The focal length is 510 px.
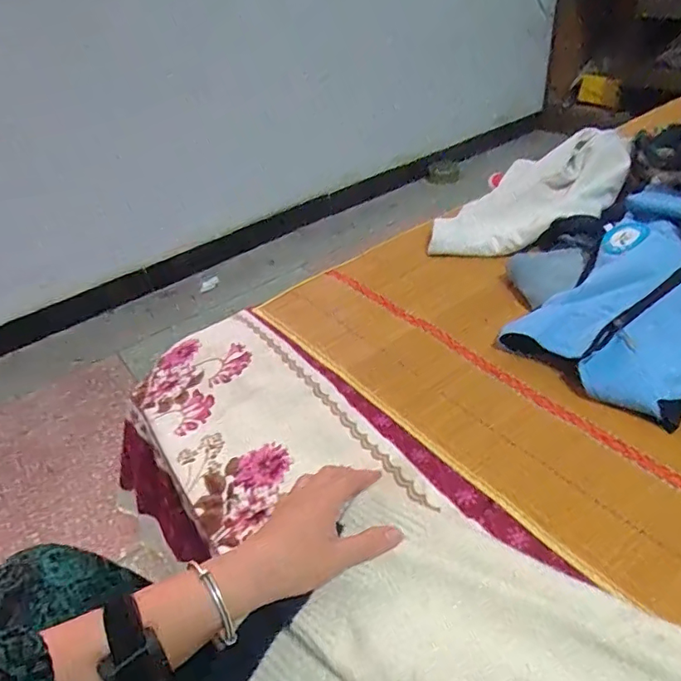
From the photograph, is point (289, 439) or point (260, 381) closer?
point (289, 439)

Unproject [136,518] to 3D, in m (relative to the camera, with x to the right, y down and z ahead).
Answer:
(-0.432, 0.376, 1.085)

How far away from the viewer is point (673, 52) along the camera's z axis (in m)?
2.18

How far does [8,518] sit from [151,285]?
83.6cm

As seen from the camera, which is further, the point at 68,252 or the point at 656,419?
the point at 68,252

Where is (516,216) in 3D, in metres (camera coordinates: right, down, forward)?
(0.304, -0.215, 0.884)

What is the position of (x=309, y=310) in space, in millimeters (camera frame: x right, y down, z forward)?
(-46, -45, 775)

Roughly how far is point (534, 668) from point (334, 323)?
48.4 centimetres

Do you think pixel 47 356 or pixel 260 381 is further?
pixel 47 356

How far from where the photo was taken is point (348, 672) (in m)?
0.36

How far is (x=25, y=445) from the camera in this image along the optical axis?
128.9 centimetres

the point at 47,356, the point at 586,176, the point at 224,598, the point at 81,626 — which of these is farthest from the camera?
the point at 47,356

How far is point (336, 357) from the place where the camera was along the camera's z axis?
2.264 ft

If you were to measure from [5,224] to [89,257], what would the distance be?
0.32 metres

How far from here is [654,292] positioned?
24.34 inches

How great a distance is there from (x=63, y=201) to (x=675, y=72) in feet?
8.17

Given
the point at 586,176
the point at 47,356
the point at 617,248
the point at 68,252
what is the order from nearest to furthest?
the point at 617,248 < the point at 586,176 < the point at 68,252 < the point at 47,356

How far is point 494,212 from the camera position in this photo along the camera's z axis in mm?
894

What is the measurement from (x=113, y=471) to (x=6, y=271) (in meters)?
0.52

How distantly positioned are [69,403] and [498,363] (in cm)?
118.2

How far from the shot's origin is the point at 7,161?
2.596ft

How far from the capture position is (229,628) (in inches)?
14.16

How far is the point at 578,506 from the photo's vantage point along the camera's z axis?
49.3cm
